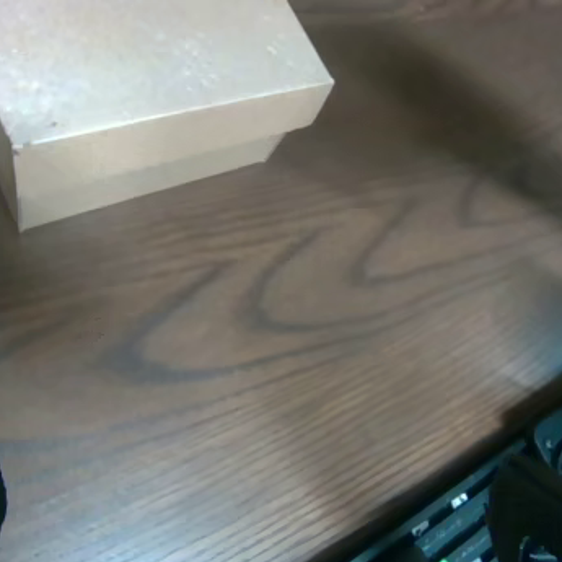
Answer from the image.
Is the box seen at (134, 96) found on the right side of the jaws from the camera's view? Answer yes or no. No
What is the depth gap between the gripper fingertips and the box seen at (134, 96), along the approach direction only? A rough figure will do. About 8 in
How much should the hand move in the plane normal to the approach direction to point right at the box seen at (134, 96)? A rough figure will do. Left: 2 in; up: 2 in
